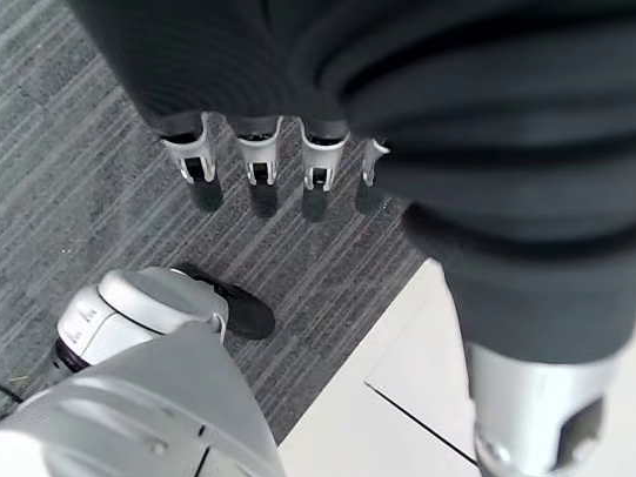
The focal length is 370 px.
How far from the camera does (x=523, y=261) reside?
0.05m

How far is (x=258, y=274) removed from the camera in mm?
603

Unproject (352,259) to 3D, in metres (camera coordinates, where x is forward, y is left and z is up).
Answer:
(0.645, -0.060, -0.037)

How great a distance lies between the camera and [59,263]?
53.1cm

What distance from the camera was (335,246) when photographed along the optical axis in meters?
0.64

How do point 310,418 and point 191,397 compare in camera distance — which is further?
point 310,418

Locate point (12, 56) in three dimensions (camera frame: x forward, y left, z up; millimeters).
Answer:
(537, 424, 251)

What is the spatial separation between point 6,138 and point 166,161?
208 millimetres

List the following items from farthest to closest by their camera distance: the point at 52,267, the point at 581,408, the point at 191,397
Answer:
the point at 52,267
the point at 191,397
the point at 581,408

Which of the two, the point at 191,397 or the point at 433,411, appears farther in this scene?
the point at 433,411

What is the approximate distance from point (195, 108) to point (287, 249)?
1.721ft

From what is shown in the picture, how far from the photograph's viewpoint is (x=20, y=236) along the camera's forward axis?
52.2 cm

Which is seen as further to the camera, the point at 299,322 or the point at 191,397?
the point at 299,322

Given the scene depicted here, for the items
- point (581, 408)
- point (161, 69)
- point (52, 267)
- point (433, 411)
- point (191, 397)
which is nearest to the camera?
point (581, 408)

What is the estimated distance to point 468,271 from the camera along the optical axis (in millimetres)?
59

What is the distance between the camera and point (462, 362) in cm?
40.7

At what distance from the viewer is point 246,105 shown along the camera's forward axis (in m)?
0.09

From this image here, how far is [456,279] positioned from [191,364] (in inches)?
5.12

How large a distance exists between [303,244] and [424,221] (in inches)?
22.02

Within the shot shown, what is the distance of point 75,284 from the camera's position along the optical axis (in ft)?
1.75

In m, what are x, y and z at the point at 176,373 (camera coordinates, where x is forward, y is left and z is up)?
(0.140, 0.055, -0.053)

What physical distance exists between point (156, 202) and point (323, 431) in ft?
1.40

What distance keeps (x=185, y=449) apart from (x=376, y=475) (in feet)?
1.16
